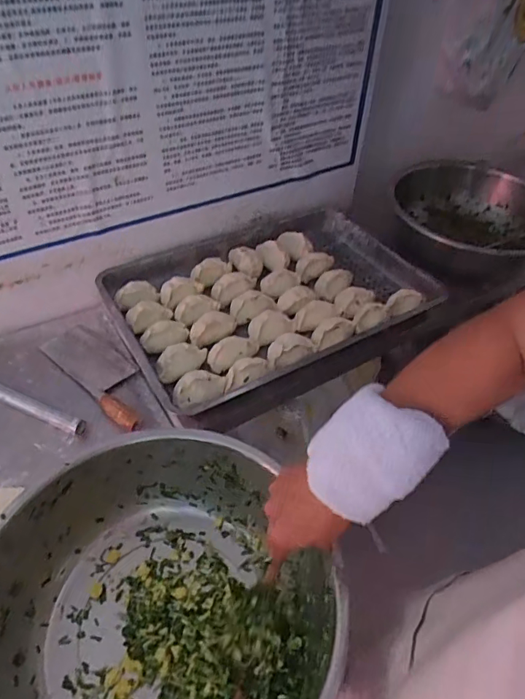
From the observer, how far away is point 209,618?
552 millimetres

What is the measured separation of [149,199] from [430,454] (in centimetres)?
70.9

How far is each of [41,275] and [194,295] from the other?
0.282 metres

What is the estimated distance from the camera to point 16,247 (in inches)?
31.94

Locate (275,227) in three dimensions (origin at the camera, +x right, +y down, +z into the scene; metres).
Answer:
(0.030, -0.278, 1.083)

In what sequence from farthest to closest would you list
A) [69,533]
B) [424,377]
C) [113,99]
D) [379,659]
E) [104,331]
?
[104,331], [113,99], [69,533], [379,659], [424,377]

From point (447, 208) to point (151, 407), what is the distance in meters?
0.856

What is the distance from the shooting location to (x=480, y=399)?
1.363 ft

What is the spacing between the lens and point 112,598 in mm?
593

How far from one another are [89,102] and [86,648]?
29.65 inches

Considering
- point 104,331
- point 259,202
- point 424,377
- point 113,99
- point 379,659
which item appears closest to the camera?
point 424,377

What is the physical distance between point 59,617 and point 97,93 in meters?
0.735

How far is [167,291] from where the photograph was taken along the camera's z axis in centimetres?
89.5

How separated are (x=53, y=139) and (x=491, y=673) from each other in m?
0.831

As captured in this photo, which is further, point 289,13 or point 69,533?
point 289,13

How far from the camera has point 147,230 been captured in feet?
3.119

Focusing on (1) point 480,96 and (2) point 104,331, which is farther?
(1) point 480,96

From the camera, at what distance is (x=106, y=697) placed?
0.519 m

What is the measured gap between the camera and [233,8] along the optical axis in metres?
0.745

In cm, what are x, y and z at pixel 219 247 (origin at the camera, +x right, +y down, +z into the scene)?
(-9.2, -22.0, 102.0)

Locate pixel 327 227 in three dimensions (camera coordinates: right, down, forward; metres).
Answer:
(0.152, -0.284, 1.110)

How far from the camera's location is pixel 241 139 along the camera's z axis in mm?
906

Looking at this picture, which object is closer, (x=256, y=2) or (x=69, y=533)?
(x=69, y=533)
